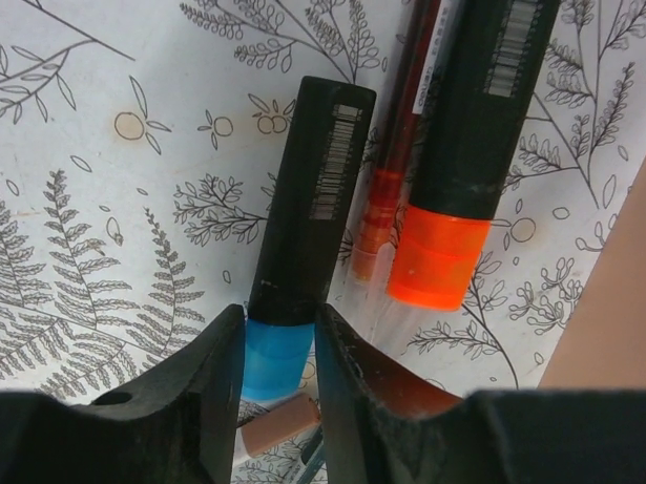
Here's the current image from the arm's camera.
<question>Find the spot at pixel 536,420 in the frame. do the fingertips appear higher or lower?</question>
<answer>Higher</answer>
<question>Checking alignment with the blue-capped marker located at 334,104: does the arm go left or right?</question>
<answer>Right</answer>
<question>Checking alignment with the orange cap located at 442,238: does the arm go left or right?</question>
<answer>Right</answer>
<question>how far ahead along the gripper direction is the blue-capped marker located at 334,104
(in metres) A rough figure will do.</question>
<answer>Around 0.03 m</answer>
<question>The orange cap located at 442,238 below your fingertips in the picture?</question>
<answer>No</answer>
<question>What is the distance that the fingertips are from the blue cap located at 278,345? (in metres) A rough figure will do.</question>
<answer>Around 0.01 m</answer>
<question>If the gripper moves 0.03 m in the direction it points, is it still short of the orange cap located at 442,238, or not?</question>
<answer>No</answer>
